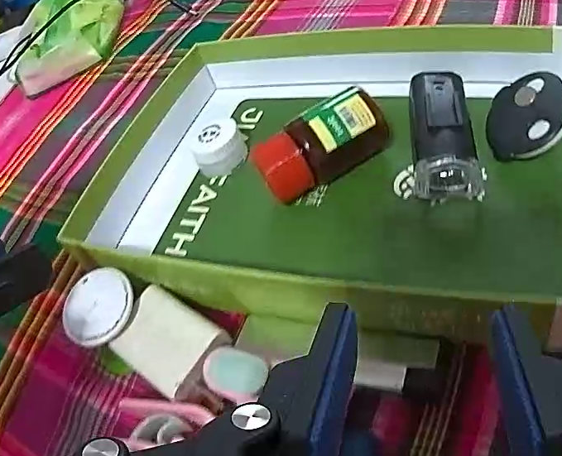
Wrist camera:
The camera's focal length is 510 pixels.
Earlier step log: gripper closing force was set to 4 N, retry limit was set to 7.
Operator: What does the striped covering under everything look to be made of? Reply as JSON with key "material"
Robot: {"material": "fabric"}
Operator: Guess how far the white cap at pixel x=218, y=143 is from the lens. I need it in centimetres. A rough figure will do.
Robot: I'd estimate 25 cm.
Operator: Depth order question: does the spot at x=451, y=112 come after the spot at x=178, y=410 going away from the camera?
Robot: Yes
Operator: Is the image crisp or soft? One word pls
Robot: Soft
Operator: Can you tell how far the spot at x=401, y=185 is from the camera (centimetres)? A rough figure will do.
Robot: Depth: 21 cm.
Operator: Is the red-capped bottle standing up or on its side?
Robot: It's lying on its side.
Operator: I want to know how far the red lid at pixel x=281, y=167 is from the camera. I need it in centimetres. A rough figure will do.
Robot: Approximately 21 cm.
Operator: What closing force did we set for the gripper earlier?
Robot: The gripper closing force was set to 4 N.
